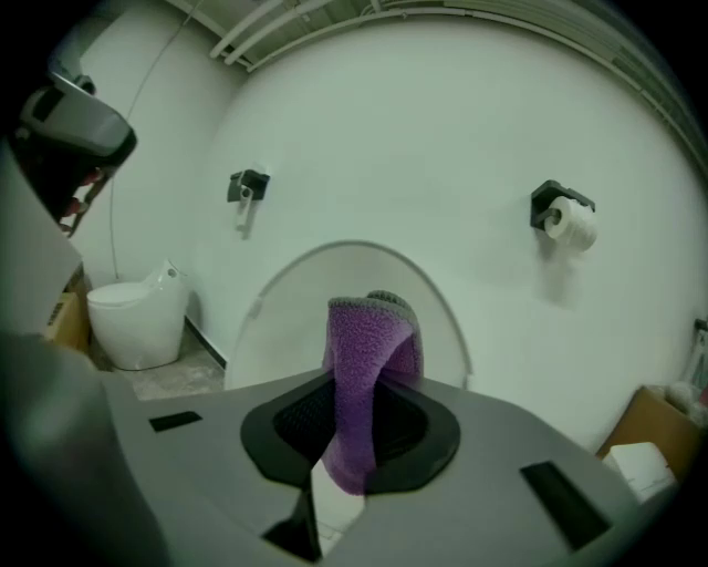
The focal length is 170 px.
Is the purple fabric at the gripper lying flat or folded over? Folded over
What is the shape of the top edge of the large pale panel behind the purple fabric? The top edge of the panel is curved like an arch.
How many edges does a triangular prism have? Nine edges
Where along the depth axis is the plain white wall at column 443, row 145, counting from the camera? 14.5 inches.
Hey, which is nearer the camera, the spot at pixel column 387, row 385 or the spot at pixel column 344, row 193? The spot at pixel column 387, row 385.
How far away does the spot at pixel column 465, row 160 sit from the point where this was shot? 13.8 inches.
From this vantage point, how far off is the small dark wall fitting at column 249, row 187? 22.5 inches.
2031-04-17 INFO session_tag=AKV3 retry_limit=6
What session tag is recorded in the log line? AKV3
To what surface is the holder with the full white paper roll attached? The white wall
